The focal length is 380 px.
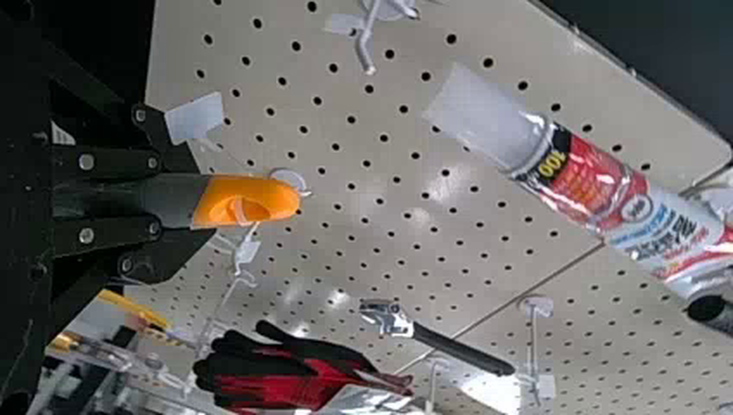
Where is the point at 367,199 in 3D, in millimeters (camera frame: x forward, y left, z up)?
(336, 0, 6)

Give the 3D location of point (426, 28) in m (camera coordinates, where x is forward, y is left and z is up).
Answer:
(0.236, -0.037, 0.113)

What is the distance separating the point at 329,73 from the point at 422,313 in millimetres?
293

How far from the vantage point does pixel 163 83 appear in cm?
29.3

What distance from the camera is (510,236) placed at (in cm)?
33.6

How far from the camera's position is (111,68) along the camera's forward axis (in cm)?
30.7

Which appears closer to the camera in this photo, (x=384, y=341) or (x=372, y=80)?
(x=372, y=80)

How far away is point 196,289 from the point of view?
1.591ft

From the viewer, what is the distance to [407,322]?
296 mm

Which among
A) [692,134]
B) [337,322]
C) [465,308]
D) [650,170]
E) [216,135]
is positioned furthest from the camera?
[337,322]

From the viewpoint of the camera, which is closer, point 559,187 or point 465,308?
point 559,187

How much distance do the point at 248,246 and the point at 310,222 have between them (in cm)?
9.9

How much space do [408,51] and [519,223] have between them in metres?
0.177

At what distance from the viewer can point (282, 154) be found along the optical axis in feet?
1.045

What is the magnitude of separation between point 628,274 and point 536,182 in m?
0.241

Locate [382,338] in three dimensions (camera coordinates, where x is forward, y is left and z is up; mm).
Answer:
(487, -21, -172)

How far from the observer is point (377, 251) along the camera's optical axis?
0.379 metres

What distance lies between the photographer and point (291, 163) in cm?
32.4

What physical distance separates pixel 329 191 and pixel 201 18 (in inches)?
6.41

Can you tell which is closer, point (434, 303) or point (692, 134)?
point (692, 134)

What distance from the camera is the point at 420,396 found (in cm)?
57.8

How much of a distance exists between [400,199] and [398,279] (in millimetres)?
111

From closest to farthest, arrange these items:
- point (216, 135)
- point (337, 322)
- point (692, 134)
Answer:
point (692, 134), point (216, 135), point (337, 322)
